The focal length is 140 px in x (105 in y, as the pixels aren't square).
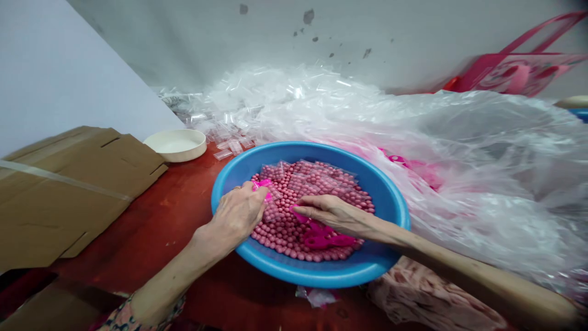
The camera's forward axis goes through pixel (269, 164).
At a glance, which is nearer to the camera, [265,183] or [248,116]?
[265,183]

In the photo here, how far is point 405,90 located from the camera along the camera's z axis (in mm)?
564

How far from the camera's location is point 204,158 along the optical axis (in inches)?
18.67

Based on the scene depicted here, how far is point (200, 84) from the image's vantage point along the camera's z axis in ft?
2.298

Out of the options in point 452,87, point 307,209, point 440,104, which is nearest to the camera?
point 307,209

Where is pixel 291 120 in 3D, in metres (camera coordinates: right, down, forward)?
(0.056, -0.147, 0.366)

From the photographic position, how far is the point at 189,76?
695 millimetres

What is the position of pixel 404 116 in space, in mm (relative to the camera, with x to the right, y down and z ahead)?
(280, -133, 300)

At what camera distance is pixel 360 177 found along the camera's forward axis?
31.6 centimetres

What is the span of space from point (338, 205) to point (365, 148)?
0.666 feet

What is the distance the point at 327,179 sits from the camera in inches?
12.49

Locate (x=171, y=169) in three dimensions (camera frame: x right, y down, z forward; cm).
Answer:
(-29.6, 2.2, 43.8)

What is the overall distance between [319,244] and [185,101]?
80.1 centimetres

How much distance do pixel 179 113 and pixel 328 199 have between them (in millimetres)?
735

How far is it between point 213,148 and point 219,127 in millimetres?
115

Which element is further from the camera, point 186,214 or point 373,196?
point 186,214

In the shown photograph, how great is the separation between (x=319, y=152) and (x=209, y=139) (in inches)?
15.47

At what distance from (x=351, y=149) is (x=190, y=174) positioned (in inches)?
17.18

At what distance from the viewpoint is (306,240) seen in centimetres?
25.1

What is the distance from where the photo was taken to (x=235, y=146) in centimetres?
49.6

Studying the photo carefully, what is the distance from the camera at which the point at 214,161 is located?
467mm

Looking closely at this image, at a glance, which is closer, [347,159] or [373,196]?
[373,196]

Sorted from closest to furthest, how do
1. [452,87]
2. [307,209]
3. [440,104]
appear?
[307,209] < [440,104] < [452,87]
